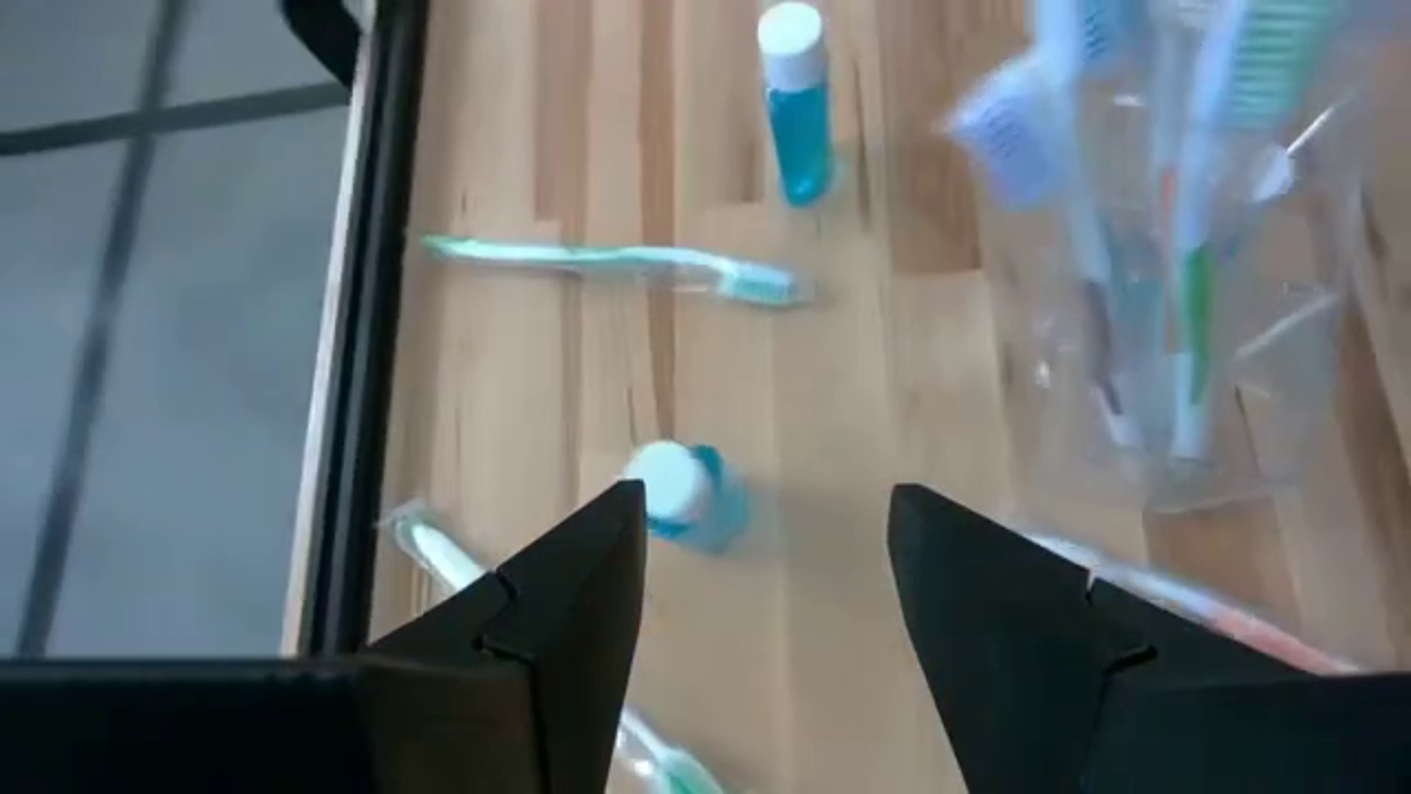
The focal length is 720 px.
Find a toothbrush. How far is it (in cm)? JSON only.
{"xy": [746, 283], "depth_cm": 30.7}
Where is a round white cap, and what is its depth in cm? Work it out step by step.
Location: (669, 470)
Endpoints: (645, 445), (693, 516)
Span in the image = sqrt((693 - 645)^2 + (516 - 445)^2) = 86 px
Physical span: about 2.6 cm
Distance from the camera = focal length * physical span / span in the image = 720 * 2.6 / 86 = 21.8 cm
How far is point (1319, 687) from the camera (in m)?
0.041
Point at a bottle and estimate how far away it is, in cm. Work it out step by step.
Location: (801, 100)
Endpoints: (768, 107), (827, 100)
Span in the image = sqrt((827 - 768)^2 + (107 - 100)^2) = 59 px
Physical span: about 2.3 cm
Distance from the camera = focal length * physical span / span in the image = 720 * 2.3 / 59 = 28.1 cm
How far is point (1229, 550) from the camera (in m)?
0.255
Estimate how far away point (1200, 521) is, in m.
0.259
